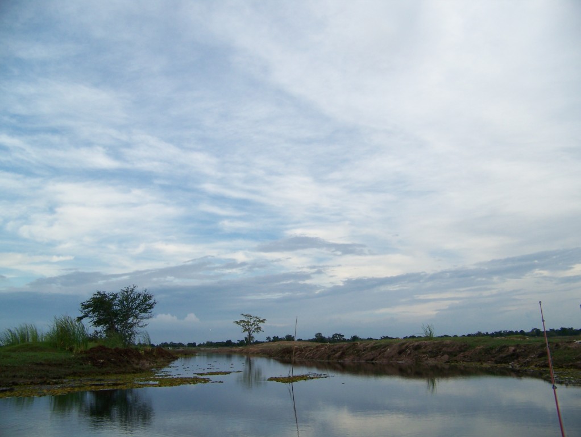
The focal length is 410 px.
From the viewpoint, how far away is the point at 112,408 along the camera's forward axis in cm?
1775

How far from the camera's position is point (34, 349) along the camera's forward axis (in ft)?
109

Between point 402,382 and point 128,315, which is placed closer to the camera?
point 402,382

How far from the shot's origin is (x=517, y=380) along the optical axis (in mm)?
23422

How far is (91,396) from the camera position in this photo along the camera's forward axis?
2075cm

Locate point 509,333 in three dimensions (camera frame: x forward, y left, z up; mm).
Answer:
(60344, -32209, -16835)

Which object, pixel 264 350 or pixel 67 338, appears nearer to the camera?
pixel 67 338

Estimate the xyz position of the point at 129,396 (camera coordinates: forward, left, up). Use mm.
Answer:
(21203, 8293, -9174)

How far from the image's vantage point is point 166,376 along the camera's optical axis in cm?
3150

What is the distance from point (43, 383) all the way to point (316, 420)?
18.6m

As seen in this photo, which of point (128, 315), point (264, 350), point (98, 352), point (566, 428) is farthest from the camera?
point (264, 350)

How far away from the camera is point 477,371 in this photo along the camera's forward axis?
95.2ft

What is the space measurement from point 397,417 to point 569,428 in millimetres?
5427

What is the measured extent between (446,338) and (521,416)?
29.3 meters

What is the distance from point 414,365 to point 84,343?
98.8 feet

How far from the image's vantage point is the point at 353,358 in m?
51.3

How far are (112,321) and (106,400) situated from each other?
4059 centimetres

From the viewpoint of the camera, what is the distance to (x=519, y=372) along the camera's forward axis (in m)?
27.3

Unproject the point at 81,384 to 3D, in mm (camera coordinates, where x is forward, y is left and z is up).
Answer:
(24844, 12641, -10061)

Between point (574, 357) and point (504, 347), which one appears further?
point (504, 347)

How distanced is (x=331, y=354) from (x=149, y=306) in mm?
27799

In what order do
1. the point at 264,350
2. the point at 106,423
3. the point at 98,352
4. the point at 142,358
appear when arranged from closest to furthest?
1. the point at 106,423
2. the point at 98,352
3. the point at 142,358
4. the point at 264,350

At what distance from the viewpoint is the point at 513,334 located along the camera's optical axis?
186ft
